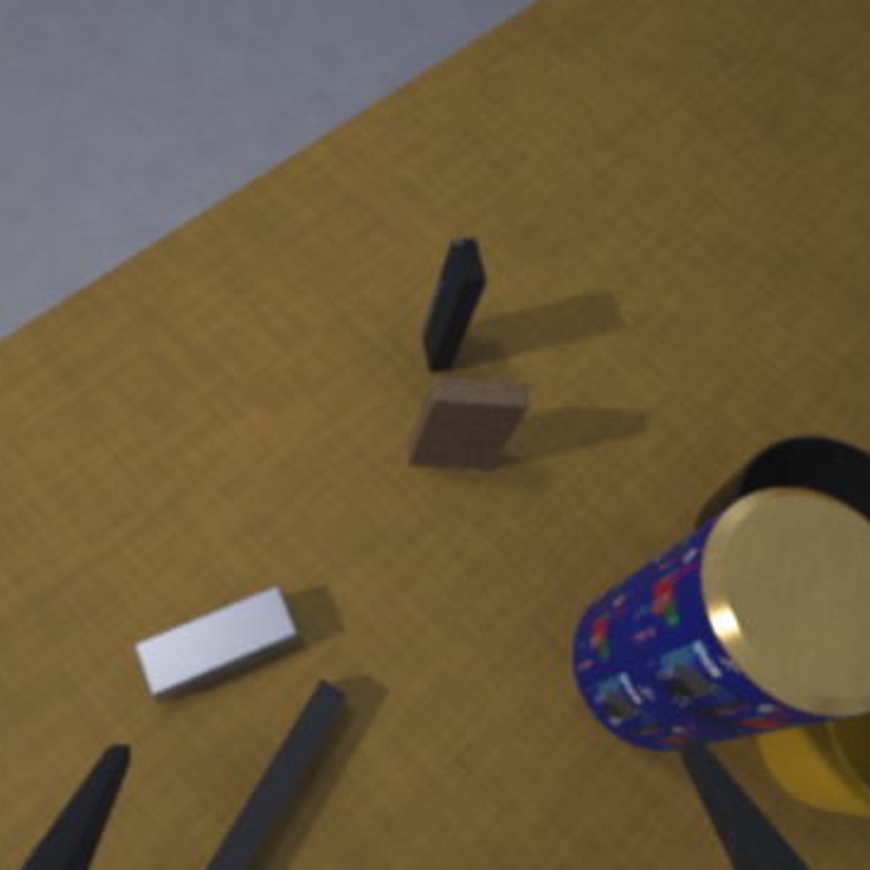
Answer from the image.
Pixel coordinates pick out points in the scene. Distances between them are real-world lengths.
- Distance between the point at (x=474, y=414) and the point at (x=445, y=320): 0.051 m
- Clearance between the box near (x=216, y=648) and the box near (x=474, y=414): 0.080 m
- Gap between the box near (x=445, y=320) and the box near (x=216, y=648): 0.123 m
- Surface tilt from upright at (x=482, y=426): 0°
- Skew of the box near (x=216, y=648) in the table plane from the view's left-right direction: 26°
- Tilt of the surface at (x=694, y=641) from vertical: 0°
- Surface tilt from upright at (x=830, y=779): 4°
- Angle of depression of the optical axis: 63°
